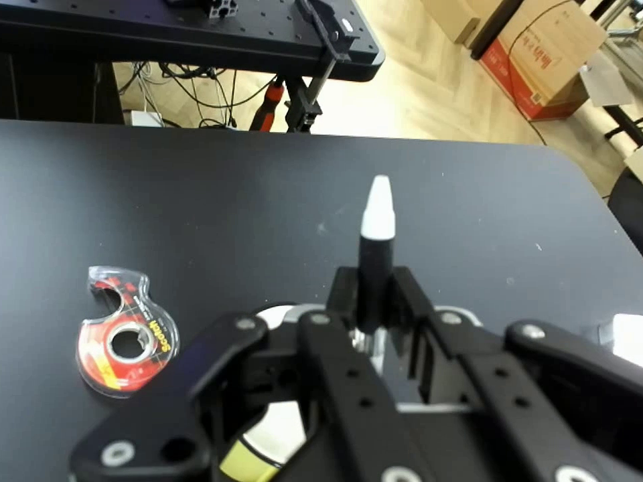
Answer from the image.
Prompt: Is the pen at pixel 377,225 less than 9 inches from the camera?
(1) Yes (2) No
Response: (1) Yes

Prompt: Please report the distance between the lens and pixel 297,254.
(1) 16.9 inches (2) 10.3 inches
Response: (1) 16.9 inches

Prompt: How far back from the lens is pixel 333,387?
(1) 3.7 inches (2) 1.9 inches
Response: (1) 3.7 inches

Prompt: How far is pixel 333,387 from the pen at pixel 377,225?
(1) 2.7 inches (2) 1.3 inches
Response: (1) 2.7 inches

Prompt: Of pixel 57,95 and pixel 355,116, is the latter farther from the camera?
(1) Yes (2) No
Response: (1) Yes

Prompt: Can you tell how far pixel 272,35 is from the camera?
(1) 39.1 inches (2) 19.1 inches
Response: (2) 19.1 inches

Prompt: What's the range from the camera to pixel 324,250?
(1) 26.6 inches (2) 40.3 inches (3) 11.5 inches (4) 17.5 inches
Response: (4) 17.5 inches

